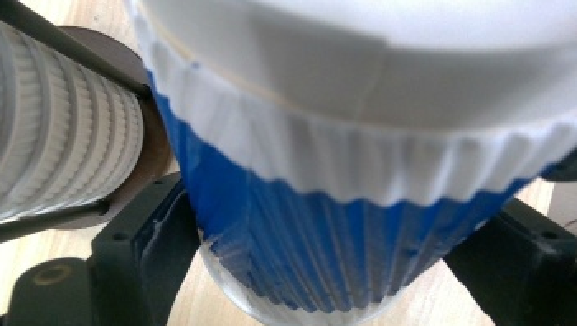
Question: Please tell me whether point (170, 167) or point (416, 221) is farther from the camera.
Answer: Point (170, 167).

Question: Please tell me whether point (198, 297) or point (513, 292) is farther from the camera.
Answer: Point (198, 297).

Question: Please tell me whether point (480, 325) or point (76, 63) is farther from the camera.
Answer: Point (480, 325).

